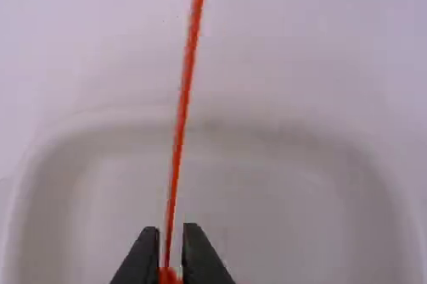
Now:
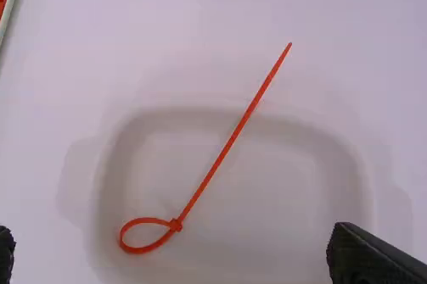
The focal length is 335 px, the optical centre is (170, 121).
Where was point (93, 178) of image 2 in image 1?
[5, 240]
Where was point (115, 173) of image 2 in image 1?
[44, 222]
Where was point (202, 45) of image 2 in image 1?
[160, 25]
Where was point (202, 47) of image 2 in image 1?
[160, 29]
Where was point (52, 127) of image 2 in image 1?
out of view
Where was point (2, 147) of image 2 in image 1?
out of view
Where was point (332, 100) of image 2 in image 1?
[346, 89]
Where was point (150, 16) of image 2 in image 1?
out of view
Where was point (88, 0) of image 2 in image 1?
out of view
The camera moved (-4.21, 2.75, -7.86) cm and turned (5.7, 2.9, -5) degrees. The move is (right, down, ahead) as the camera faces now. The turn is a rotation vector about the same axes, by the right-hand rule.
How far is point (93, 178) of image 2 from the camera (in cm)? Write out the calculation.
In image 1: (5, 240)
Lens distortion: small
With the camera's turn undone = (5, 240) rotated by (-5.7, -2.9, 5) degrees = (-36, 266)
Shift in x = -36 − 93 = -129 px
Pixels from centre = -36 − 170 = -206 px
Depth = (focal length × move right − pixels from centre × move ahead) ÷ shift = (335 × (-4.21) − (-206) × (-7.86)) ÷ (-129) = (-1410.35 − 1619.16) ÷ (-129) = -3029.51 ÷ (-129) = 23.5 cm
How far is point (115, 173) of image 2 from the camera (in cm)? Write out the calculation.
In image 1: (44, 222)
Lens distortion: small
With the camera's turn undone = (44, 222) rotated by (-5.7, -2.9, 5) degrees = (9, 249)
Shift in x = 9 − 115 = -106 px
Pixels from centre = 9 − 170 = -161 px
Depth = (focal length × move right − pixels from centre × move ahead) ÷ shift = (335 × (-4.21) − (-161) × (-7.86)) ÷ (-106) = (-1410.35 − 1265.46) ÷ (-106) = -2675.81 ÷ (-106) = 25.2 cm
